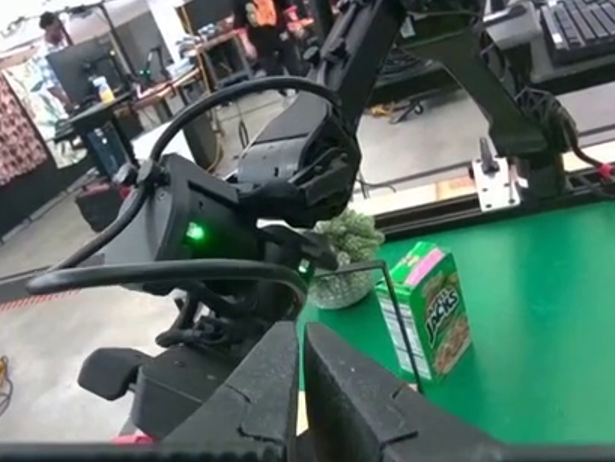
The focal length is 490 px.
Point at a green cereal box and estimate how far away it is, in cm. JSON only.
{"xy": [423, 274], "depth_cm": 44.0}
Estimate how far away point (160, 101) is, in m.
4.806
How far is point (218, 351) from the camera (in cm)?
30.1
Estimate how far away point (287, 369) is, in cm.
8.0
